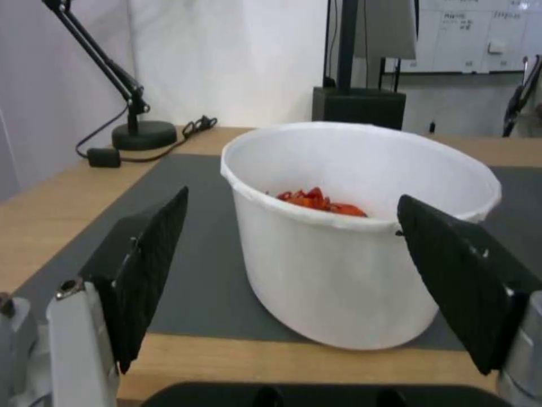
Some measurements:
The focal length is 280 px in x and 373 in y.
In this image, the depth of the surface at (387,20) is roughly 161.1 centimeters.
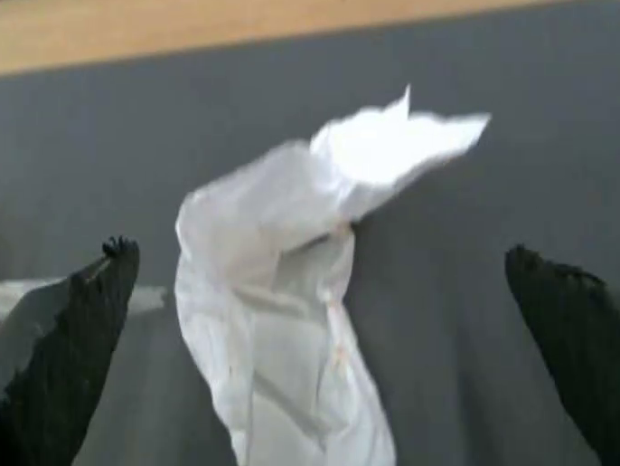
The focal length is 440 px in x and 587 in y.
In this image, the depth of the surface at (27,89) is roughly 25.0 centimeters.
